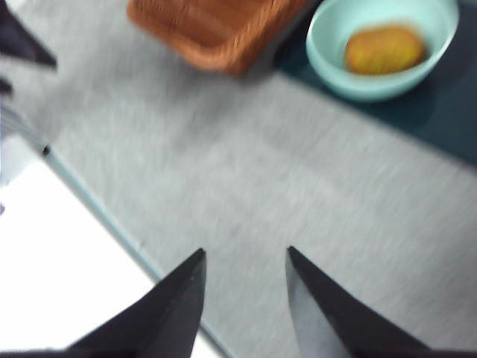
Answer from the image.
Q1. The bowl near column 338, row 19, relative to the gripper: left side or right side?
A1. right

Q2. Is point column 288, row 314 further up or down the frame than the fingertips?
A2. down

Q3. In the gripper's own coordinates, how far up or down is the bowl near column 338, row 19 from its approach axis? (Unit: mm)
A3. up by 98

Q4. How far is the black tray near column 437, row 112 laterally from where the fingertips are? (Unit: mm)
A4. right by 174

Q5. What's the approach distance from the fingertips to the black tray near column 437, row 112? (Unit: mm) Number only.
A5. 201

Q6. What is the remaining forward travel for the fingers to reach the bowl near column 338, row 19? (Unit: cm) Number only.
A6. 26.8

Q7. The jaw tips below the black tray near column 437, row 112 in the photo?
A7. yes

